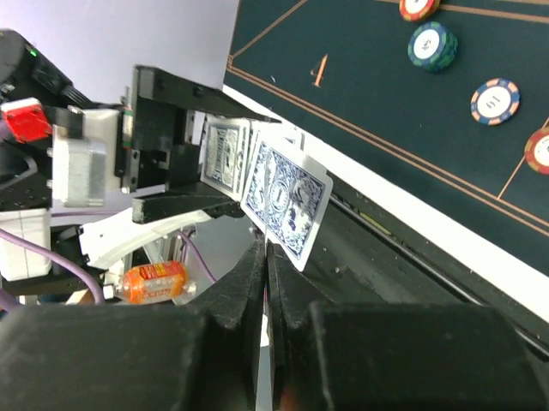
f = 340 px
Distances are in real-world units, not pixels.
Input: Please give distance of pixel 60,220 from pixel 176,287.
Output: Around 16.1 in.
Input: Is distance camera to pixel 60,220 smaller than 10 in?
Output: no
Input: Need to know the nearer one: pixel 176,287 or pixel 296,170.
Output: Pixel 296,170 is closer.
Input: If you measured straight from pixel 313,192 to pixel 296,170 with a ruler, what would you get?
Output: Estimated: 0.8 in.
